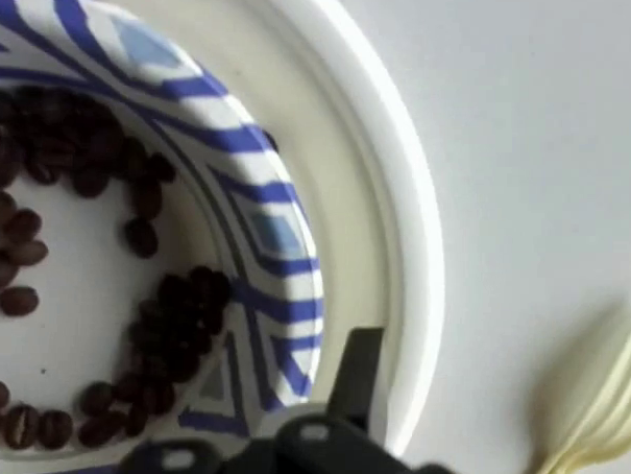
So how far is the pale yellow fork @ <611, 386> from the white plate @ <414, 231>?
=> Around 94 mm
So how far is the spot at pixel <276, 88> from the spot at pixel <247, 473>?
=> Around 117 mm
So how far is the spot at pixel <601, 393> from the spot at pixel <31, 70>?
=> Around 191 mm
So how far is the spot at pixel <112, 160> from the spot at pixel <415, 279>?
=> Around 85 mm
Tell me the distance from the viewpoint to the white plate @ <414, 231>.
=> Around 212 mm
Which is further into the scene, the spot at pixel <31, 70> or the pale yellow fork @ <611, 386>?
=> The pale yellow fork @ <611, 386>
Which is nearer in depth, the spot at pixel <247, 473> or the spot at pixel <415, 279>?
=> The spot at pixel <247, 473>
